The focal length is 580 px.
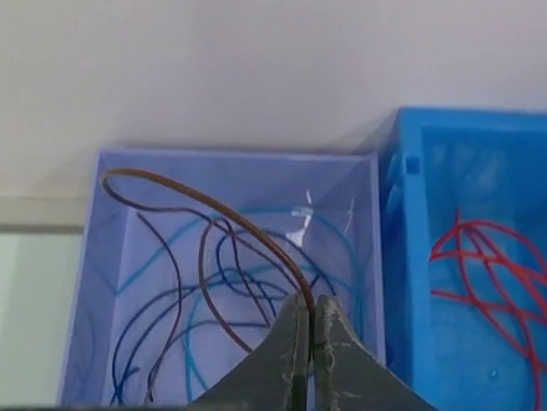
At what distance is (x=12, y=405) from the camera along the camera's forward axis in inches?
13.93

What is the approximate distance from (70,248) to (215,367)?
0.13m

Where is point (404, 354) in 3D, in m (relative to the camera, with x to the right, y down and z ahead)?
(0.063, 0.071, 0.268)

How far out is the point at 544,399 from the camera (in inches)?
13.47

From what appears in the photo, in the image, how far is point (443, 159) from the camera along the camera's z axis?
1.083ft

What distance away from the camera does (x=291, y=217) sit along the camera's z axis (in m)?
0.40

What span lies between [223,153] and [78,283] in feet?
0.36

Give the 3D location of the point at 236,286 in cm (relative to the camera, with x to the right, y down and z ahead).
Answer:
(-2.4, 5.3, 38.0)

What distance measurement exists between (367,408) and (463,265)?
32.2cm

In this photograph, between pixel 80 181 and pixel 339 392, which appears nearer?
pixel 339 392

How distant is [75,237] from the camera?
402 millimetres

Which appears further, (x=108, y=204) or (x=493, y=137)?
(x=108, y=204)

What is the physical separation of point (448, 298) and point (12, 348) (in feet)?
0.93

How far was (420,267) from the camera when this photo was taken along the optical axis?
27.1 centimetres

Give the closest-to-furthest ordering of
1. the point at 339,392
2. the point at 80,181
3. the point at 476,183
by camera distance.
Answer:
1. the point at 339,392
2. the point at 476,183
3. the point at 80,181

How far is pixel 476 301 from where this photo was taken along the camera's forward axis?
0.37 metres

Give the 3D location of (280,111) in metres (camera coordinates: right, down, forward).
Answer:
(0.005, -0.052, 0.318)

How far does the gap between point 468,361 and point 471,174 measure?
0.12 m

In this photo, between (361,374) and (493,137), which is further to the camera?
(493,137)

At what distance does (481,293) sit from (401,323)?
120mm

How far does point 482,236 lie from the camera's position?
0.38 m

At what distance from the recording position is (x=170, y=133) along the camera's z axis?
342 mm

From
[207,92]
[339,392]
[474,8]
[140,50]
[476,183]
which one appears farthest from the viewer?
[476,183]
